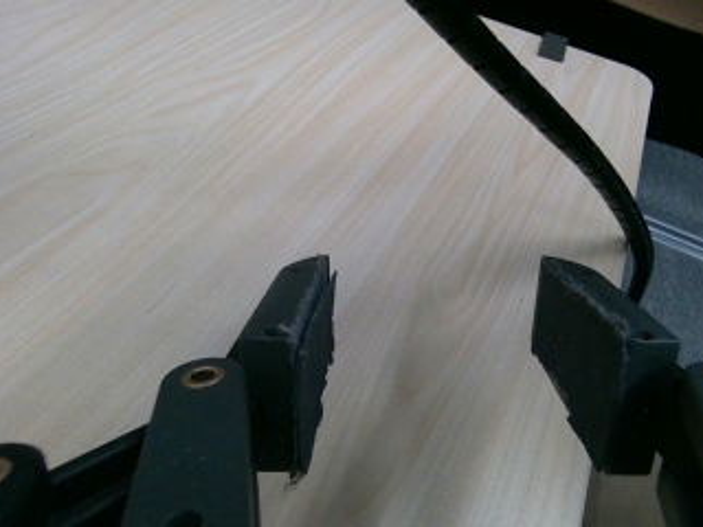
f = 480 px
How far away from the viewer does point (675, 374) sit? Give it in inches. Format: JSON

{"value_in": 2.7}

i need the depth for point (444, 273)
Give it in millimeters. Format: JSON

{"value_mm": 212}

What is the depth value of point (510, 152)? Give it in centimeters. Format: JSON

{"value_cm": 27.7}

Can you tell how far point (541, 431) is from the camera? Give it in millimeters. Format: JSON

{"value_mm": 166}

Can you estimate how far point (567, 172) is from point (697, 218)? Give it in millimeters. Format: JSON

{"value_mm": 1312}

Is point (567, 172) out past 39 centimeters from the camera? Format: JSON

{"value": false}

